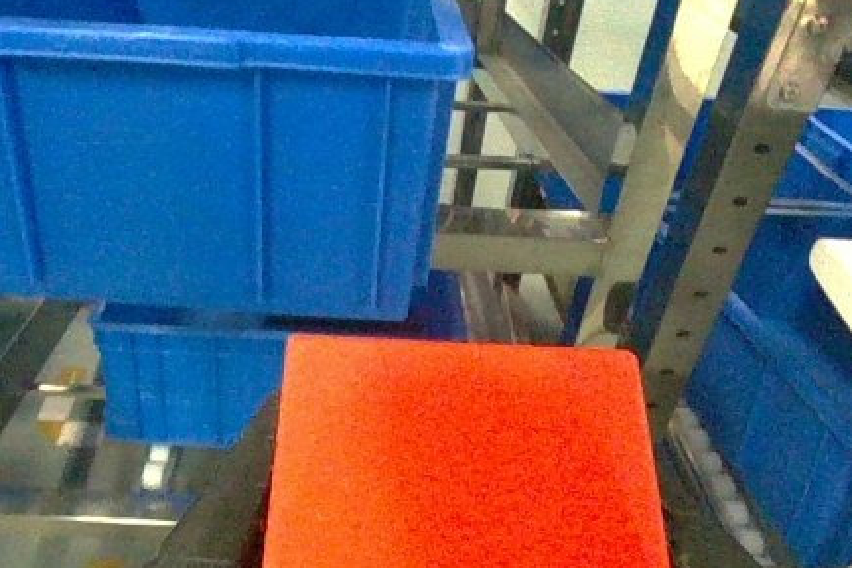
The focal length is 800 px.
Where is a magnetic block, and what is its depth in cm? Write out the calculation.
Pixel: (464, 547)
Edges: (267, 518), (661, 518)
Size in the image = 661 - 267 = 394 px
True size: about 3.5 cm
Distance = focal length * true size / size in the image = 800 * 3.5 / 394 = 7.1 cm
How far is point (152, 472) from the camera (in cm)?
93.5
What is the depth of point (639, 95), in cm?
60.2
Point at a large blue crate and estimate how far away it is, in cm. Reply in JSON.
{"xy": [139, 101], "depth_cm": 40.6}
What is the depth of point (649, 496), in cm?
7.2
